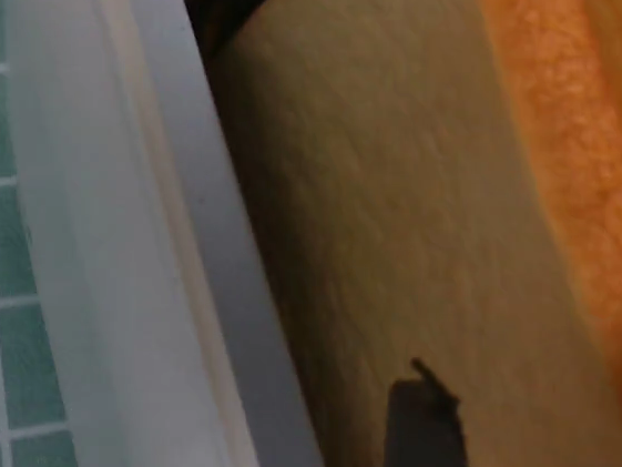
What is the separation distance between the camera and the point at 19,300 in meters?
0.308

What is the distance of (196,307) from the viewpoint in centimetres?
16.2

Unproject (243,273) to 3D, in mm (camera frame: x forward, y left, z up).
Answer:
(175, 12, -7)

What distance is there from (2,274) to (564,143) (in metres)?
0.221

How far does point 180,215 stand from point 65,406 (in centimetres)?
14.6

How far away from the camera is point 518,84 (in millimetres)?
132

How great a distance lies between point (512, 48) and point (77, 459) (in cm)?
20.5

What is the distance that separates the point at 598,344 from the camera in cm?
12.6

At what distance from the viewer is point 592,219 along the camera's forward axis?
128 millimetres

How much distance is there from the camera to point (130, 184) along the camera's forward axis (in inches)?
6.60

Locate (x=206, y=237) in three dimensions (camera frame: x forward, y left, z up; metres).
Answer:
(0.174, 0.018, -0.001)

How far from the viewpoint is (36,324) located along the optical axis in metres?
0.307

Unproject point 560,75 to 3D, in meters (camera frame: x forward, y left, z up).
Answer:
(0.133, -0.033, 0.021)

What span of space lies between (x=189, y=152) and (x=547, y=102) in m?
0.070

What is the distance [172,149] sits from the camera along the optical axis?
0.175m

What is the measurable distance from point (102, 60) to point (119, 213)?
2.7 cm

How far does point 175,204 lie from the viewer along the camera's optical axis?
166 mm

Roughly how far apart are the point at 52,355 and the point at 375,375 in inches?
5.76
